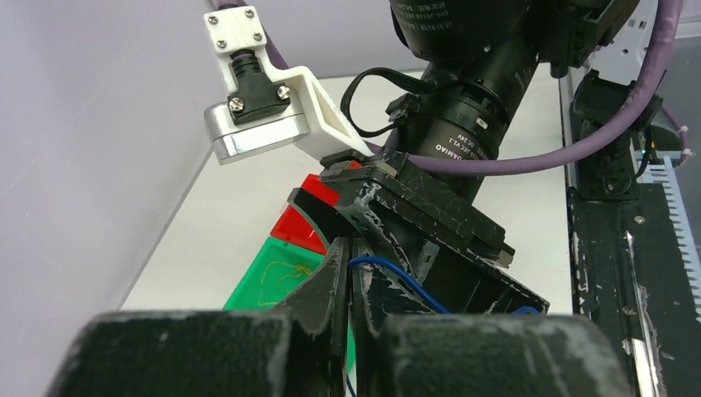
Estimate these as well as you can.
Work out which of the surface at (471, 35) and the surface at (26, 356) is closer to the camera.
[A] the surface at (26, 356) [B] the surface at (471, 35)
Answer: B
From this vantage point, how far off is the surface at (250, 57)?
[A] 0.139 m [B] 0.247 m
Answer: A
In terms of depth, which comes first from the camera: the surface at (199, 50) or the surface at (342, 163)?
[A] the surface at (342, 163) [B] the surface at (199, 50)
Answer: A
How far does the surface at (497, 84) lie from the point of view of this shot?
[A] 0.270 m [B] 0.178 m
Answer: B
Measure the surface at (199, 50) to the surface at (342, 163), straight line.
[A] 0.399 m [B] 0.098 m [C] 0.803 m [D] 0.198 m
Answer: C
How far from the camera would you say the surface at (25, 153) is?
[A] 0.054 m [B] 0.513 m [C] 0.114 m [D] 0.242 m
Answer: B
